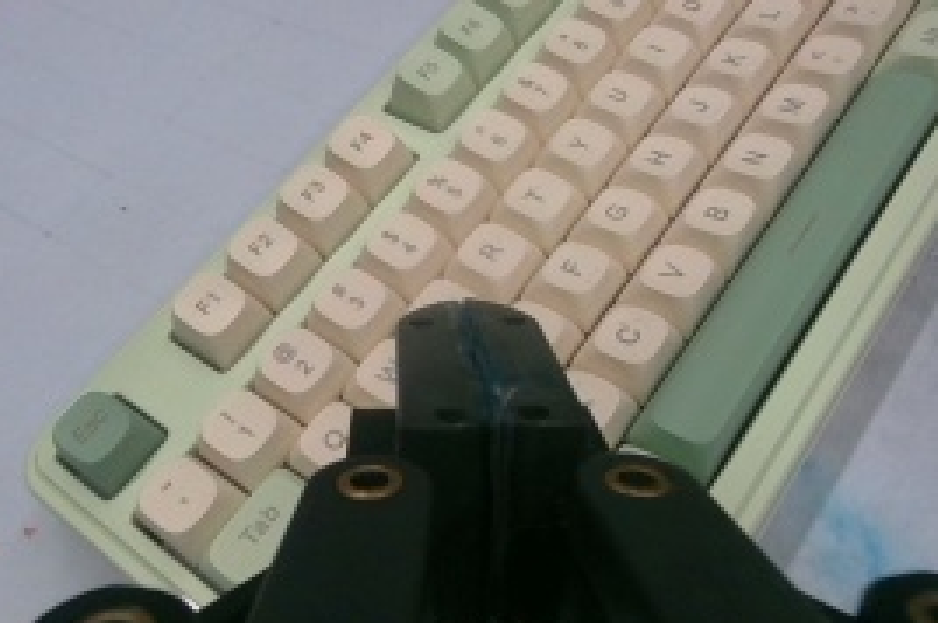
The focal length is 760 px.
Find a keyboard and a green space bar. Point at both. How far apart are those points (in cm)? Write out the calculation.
Keyboard: at (659, 169), depth ≈ 17.6 cm
Green space bar: at (694, 414), depth ≈ 14.8 cm
Difference in the image plane ≈ 5.7 cm
Depth difference = 17.6 - 14.8 = 2.8 cm
Straight-line distance = sqrt(difference in the image plane^2 + depth difference^2) = sqrt(5.7^2 + 2.8^2) = 6.4 cm
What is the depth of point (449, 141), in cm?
19.7
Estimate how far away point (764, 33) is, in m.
0.192
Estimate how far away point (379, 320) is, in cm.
17.0
